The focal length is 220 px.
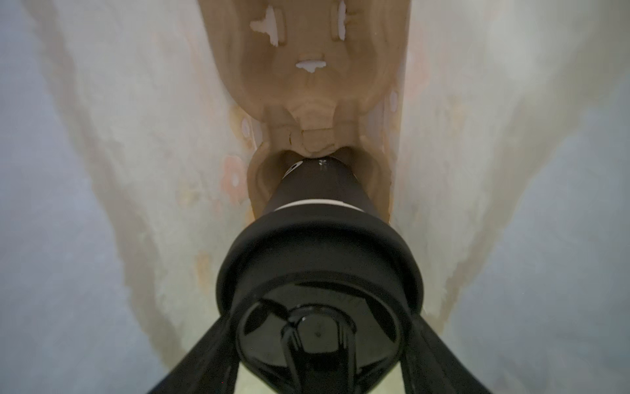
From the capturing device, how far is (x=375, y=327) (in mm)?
75

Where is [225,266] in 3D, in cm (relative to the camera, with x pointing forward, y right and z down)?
(8.2, -3.4, 2.6)

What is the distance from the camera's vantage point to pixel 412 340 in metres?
0.076

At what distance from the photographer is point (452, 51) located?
6.20 inches

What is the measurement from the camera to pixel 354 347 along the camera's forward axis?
78mm

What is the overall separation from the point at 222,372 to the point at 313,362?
3.1cm

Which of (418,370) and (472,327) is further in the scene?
(472,327)

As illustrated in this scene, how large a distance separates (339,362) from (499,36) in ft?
0.696

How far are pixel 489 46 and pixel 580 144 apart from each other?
0.118 metres

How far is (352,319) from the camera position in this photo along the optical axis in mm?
73

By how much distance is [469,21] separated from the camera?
0.493 ft

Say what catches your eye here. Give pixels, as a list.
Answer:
- takeout coffee (317, 191)
- brown pulp carrier (307, 68)

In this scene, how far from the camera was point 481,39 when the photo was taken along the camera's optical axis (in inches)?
6.11

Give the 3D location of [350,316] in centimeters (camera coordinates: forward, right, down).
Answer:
(7.3, 1.1, 3.9)

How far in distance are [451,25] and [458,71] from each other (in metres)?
0.030

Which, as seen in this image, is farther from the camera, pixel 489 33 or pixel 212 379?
pixel 489 33

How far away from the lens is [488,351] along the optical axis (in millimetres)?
241

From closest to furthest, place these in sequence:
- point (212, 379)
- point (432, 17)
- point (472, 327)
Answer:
point (212, 379) → point (432, 17) → point (472, 327)
